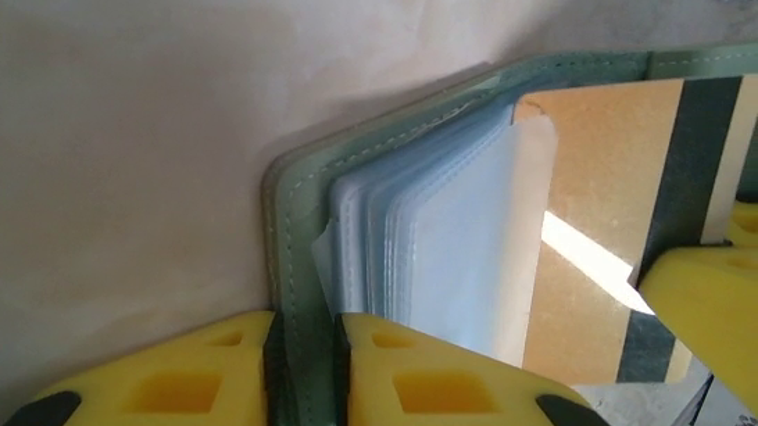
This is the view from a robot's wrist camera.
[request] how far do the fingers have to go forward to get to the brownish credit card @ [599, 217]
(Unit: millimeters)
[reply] 35mm
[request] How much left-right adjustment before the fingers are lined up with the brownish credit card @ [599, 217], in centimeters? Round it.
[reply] 7cm to the right
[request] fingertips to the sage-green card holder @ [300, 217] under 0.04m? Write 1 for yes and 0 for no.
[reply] 1
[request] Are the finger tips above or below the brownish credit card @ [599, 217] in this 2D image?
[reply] below
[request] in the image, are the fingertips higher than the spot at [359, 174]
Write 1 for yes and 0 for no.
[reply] 0
